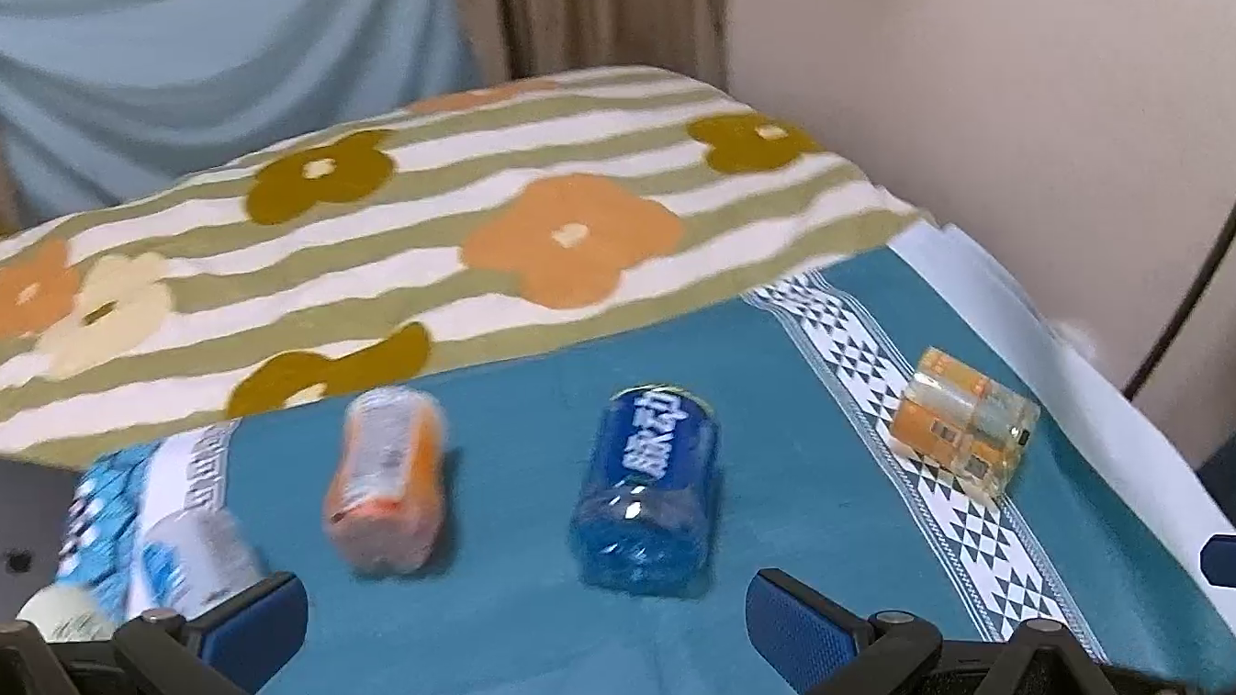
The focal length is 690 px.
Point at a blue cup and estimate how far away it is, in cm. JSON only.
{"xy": [646, 492], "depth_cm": 30.0}
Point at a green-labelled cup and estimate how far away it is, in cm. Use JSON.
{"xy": [68, 616], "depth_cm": 29.0}
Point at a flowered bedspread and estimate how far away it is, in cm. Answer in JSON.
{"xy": [376, 244], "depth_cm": 91.4}
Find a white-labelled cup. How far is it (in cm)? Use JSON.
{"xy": [196, 561], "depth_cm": 30.4}
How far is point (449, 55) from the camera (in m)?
1.449
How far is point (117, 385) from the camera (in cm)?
79.7
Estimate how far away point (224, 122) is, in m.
1.366
